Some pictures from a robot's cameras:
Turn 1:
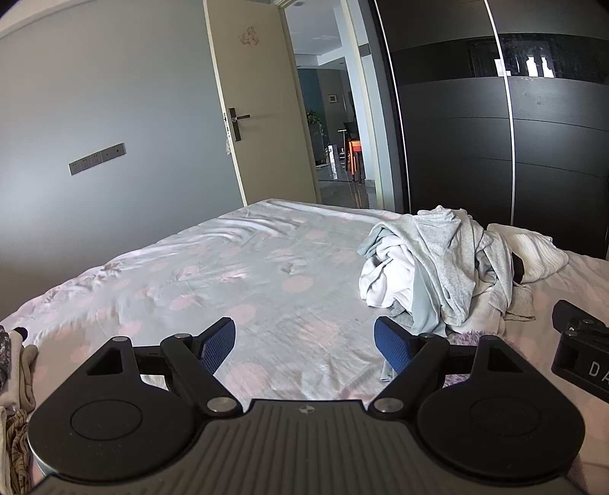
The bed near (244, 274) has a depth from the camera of seventy-three centimetres.
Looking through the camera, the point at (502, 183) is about one hundred twenty-nine centimetres away.
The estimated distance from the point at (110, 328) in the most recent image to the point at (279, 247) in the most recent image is fifty-four centimetres.
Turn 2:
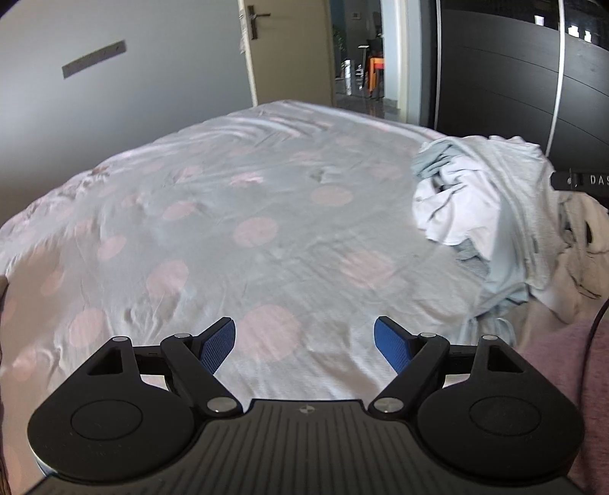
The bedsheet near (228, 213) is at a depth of forty-eight centimetres.
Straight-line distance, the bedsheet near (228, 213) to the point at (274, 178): thirteen centimetres.
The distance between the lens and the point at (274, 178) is fifty-six centimetres.
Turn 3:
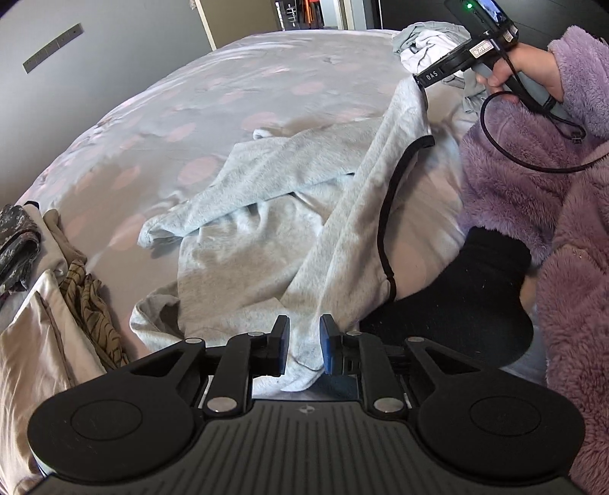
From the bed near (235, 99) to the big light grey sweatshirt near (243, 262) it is forty-seven centimetres.
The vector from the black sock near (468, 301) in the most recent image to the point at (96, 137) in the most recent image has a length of one hundred eight centimetres.
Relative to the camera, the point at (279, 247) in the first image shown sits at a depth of eighty-five centimetres.
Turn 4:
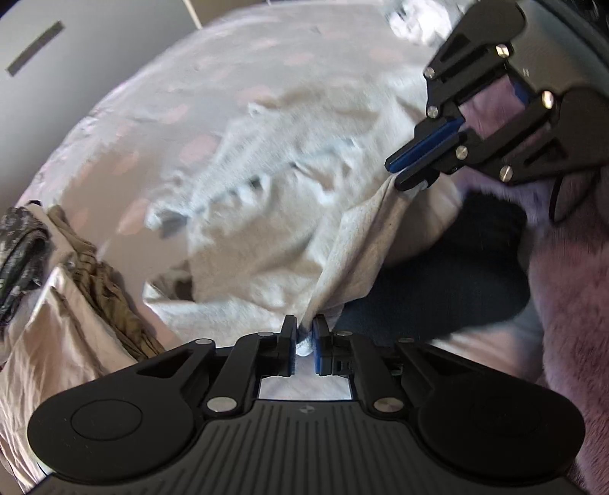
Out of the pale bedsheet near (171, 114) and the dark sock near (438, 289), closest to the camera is the dark sock.
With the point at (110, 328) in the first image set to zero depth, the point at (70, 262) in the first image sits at eighty-eight centimetres.
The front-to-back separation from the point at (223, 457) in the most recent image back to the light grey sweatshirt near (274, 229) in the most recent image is twenty-five centimetres.
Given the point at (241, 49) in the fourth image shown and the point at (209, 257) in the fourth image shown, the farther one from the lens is the point at (241, 49) in the fourth image shown.
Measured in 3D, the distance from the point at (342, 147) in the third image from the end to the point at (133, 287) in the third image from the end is fifty-five centimetres.
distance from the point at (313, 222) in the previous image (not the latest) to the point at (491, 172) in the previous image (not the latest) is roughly nineteen centimetres
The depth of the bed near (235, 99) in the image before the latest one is fifty-seven centimetres.
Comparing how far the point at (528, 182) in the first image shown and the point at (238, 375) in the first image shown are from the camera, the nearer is the point at (238, 375) in the first image shown.
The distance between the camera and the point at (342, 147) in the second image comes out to sixty-six centimetres.
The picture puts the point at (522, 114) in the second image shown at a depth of one hundred three centimetres.
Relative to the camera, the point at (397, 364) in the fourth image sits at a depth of nine centimetres.
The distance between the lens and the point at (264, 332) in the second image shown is thirty centimetres.
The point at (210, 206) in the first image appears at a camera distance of two hundred one centimetres.
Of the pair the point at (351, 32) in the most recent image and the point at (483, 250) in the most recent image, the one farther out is the point at (351, 32) in the most recent image.
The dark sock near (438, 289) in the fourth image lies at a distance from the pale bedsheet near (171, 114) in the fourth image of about sixty centimetres.
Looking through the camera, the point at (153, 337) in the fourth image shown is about twenty-eight centimetres away.
